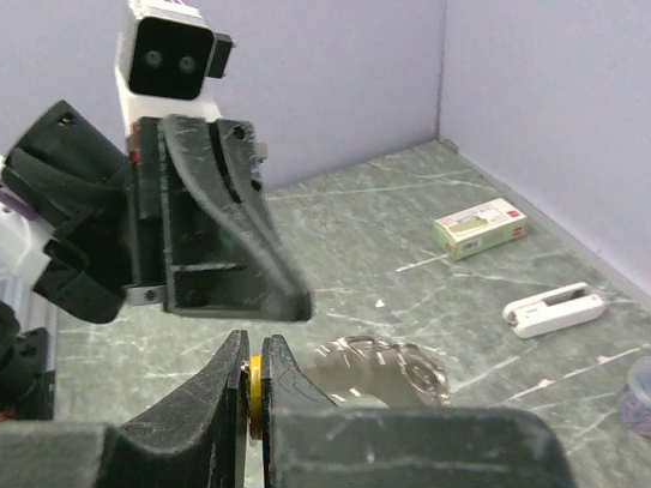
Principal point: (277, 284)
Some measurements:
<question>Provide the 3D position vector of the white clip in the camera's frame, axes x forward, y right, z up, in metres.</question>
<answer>(0.533, 0.328, -0.025)</answer>
